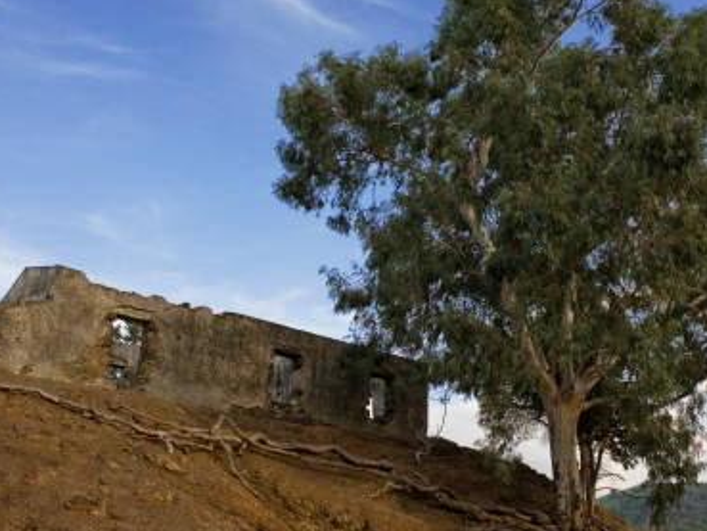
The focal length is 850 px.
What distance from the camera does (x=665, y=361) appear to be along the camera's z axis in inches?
455

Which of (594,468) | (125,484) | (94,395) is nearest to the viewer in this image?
(125,484)

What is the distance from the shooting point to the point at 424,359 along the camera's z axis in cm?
1316

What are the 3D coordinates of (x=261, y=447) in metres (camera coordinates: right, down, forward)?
(-1.26, 2.53, 11.99)

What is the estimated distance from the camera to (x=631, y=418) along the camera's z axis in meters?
13.3

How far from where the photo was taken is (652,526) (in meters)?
14.7

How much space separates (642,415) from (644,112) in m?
4.73

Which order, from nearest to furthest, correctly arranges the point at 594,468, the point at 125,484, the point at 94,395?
1. the point at 125,484
2. the point at 94,395
3. the point at 594,468

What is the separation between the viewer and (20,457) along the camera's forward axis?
9136 millimetres

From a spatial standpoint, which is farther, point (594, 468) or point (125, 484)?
point (594, 468)

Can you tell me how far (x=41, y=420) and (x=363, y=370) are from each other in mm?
6818

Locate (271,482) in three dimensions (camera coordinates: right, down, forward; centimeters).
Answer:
(-105, 280, 1114)

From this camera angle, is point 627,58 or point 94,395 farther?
point 627,58

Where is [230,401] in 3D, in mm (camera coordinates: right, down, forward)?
(-2026, 2275, 14491)

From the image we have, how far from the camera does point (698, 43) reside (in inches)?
504

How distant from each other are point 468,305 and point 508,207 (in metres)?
2.10

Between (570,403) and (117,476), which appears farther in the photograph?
(570,403)

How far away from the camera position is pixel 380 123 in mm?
15940

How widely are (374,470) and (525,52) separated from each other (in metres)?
7.94

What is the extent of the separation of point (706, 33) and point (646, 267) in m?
4.11

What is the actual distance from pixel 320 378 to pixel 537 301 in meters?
5.17

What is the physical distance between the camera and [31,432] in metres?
9.90

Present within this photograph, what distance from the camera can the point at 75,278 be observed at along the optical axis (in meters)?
13.6
